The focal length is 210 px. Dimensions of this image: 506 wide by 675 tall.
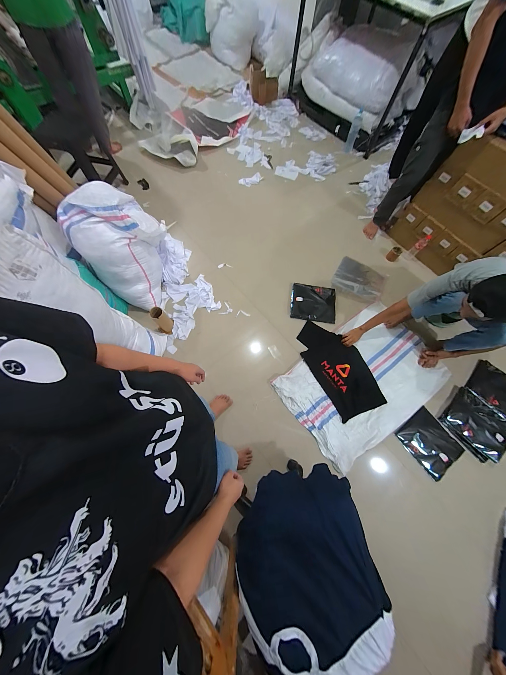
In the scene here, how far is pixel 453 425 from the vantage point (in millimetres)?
1326

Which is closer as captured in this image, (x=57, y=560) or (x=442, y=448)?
(x=57, y=560)

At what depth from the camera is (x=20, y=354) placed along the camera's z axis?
200mm

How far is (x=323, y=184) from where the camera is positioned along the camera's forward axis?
2.042 m

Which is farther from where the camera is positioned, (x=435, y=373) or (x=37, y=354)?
(x=435, y=373)

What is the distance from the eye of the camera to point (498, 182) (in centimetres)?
119.0

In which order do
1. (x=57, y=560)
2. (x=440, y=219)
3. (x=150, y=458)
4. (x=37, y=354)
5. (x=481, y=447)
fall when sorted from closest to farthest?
(x=57, y=560) → (x=37, y=354) → (x=150, y=458) → (x=481, y=447) → (x=440, y=219)

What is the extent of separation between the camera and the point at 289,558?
74.6 centimetres

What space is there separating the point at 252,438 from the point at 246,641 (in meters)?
0.862

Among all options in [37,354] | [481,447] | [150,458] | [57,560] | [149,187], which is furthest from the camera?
[149,187]

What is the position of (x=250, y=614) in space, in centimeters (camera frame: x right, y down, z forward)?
(-0.8, 94.3, 72.2)

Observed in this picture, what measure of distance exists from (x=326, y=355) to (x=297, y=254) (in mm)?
837

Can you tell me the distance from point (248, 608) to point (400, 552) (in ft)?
4.218

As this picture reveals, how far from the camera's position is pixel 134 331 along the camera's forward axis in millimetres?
1126

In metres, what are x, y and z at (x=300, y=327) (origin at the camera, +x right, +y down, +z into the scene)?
(0.344, -0.073, 1.532)

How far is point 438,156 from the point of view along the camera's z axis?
125.3 cm

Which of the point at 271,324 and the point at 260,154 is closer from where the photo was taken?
the point at 271,324

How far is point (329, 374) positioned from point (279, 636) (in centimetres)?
109.5

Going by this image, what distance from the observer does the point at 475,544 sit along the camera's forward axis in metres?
1.228

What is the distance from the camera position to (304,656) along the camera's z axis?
65.8cm

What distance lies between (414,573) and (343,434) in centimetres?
93.0

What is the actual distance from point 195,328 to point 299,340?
2.456 feet

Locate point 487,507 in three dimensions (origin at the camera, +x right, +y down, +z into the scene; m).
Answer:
(1.438, 1.040, 1.301)
